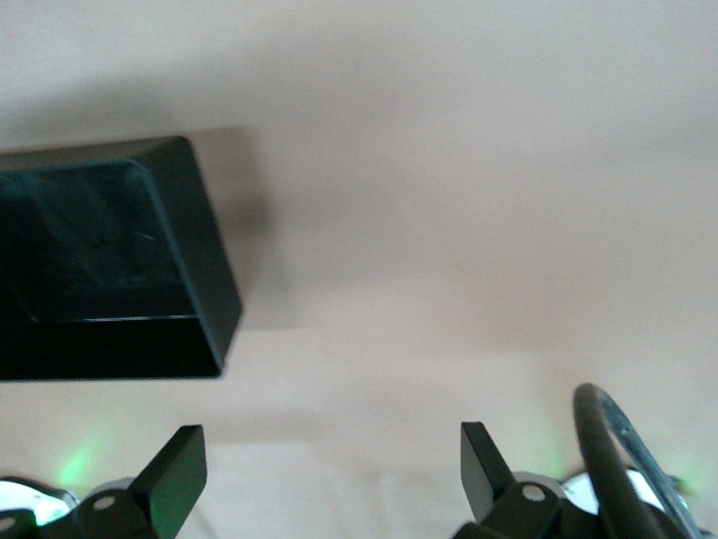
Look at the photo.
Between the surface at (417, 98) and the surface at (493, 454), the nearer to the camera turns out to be the surface at (493, 454).
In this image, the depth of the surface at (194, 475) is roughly fourteen centimetres.
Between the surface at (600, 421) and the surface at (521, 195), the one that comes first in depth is the surface at (600, 421).
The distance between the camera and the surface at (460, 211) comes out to forty-four centimetres.
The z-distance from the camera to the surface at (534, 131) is thirty-nine centimetres.
